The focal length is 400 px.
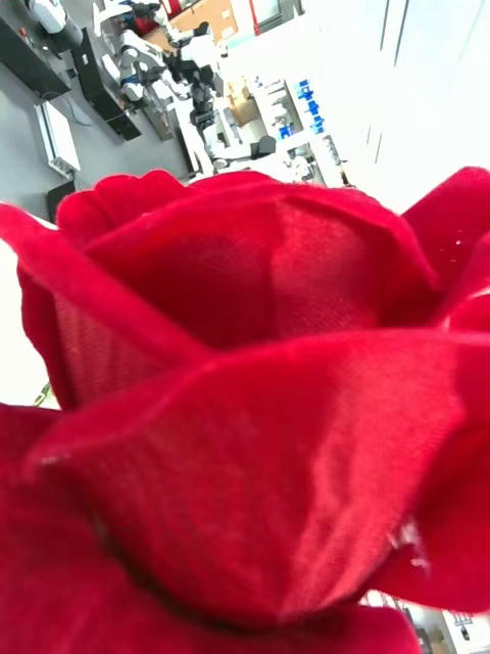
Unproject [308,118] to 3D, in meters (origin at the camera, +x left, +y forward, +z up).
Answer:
(-0.937, 5.660, 2.978)

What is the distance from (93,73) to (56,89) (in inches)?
33.22

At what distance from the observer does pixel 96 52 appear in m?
3.095

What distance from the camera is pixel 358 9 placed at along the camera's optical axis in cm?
451.0

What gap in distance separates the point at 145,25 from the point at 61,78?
9.852 feet

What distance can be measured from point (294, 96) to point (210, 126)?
4504 mm

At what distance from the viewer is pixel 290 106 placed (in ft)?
18.944

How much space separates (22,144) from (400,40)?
3.847 meters

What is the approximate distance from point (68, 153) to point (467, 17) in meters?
3.245

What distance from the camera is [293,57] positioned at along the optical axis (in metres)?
5.663

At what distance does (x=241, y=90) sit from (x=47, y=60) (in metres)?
4.441

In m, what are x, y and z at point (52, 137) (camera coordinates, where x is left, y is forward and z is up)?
(1.084, 2.258, 1.082)

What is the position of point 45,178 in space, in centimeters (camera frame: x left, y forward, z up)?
(107.6, 216.5, 81.2)

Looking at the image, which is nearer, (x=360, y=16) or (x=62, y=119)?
(x=62, y=119)

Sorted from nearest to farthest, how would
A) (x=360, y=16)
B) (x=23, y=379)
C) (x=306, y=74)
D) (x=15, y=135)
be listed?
(x=23, y=379) < (x=15, y=135) < (x=360, y=16) < (x=306, y=74)

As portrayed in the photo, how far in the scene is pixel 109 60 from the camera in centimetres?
343.8

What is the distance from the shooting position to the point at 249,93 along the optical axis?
19.570 ft

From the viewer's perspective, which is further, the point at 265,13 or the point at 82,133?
the point at 265,13

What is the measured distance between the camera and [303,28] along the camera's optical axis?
5.594m

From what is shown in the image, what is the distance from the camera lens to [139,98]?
11.939 feet

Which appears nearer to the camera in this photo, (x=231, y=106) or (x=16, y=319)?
(x=16, y=319)

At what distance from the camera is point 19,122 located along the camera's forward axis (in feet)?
6.890

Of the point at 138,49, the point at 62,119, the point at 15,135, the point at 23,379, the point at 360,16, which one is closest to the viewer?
the point at 23,379
